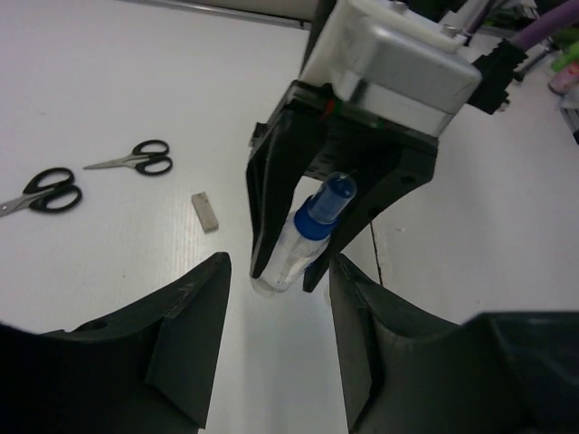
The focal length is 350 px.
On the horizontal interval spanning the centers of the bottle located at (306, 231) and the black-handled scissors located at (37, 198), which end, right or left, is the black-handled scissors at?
Left.
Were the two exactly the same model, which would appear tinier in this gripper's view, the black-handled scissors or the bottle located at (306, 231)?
The black-handled scissors.
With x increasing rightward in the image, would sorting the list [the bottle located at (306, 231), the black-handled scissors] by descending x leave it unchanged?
Yes.
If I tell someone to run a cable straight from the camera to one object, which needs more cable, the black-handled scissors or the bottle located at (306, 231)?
The black-handled scissors.
